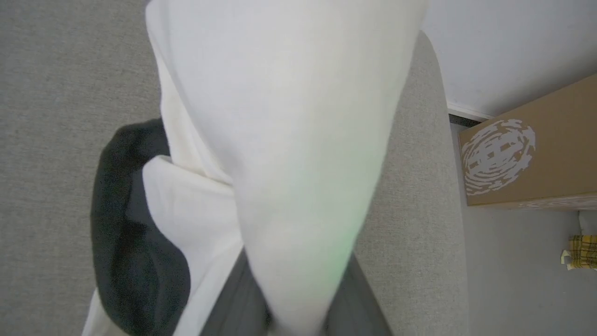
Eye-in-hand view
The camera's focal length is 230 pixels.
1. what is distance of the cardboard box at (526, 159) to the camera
roughly 0.533 m
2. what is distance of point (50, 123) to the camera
roughly 0.150 m
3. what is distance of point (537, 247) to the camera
roughly 0.698 m
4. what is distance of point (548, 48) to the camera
roughly 0.455 m
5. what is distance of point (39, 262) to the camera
roughly 0.132 m
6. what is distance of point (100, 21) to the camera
roughly 0.180 m
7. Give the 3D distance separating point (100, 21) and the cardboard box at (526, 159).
roughly 0.803 m
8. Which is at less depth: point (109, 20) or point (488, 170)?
point (109, 20)
